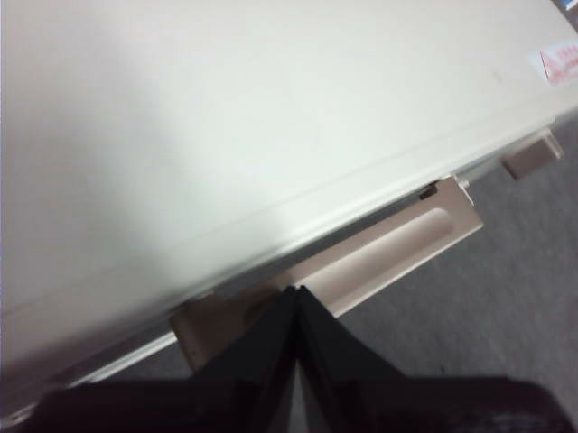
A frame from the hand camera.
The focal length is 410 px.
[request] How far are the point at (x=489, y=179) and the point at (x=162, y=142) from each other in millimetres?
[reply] 442 millimeters.
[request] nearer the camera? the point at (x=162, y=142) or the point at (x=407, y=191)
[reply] The point at (x=162, y=142).
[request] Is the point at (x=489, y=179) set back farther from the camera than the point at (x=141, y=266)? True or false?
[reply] True.
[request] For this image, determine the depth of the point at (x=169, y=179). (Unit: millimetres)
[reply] 120 millimeters.
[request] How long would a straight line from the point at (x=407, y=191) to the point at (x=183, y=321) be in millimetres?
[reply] 91 millimeters.
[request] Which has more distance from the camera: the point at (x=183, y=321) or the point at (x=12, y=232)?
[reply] The point at (x=183, y=321).
